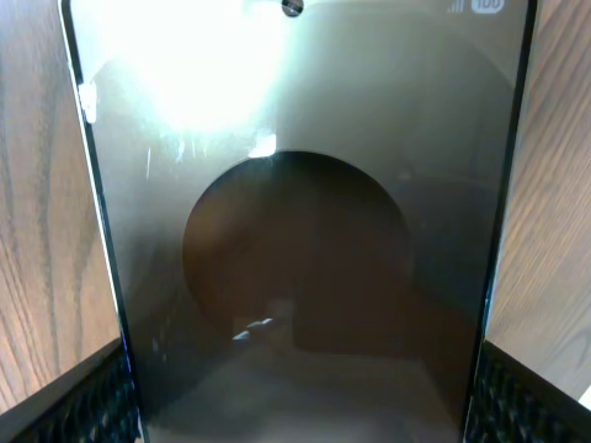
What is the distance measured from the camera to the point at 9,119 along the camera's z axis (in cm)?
17.3

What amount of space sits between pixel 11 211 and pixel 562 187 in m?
0.357

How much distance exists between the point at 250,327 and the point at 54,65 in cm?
14.6

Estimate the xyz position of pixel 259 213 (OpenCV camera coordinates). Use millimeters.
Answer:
(-7, -2, 84)

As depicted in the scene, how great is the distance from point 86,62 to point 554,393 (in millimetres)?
105

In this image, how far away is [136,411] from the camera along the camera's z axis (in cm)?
9.8

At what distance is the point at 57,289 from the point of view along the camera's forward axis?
0.731 ft

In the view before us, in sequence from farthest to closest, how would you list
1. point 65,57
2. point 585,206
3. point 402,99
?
point 585,206 → point 65,57 → point 402,99

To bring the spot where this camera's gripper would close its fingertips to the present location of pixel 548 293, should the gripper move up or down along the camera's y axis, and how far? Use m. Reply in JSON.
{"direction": "down", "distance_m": 0.036}

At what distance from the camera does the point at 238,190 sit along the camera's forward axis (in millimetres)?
83

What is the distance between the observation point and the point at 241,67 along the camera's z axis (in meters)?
0.076

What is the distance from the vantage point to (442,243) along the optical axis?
83 mm

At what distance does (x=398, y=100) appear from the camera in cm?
7.7

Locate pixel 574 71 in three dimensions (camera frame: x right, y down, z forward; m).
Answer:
(0.175, -0.094, 0.242)

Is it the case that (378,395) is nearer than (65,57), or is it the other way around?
(378,395)

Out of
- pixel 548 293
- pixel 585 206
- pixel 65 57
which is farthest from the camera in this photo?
pixel 548 293

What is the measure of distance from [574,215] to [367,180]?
32.5cm

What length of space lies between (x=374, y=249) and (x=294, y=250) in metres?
0.017

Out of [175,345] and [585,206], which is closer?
[175,345]

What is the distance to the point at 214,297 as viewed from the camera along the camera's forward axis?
0.089 meters

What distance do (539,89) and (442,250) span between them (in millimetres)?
218

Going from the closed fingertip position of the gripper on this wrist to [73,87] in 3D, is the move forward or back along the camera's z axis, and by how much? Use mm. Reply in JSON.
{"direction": "forward", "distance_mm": 77}

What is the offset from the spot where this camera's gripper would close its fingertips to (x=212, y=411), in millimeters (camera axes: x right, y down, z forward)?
(-23, 12, 1)

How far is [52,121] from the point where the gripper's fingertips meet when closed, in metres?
0.157

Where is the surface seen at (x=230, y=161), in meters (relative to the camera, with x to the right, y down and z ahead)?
(-0.013, -0.012, 0.081)

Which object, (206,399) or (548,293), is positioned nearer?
(206,399)

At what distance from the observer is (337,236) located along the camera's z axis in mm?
84
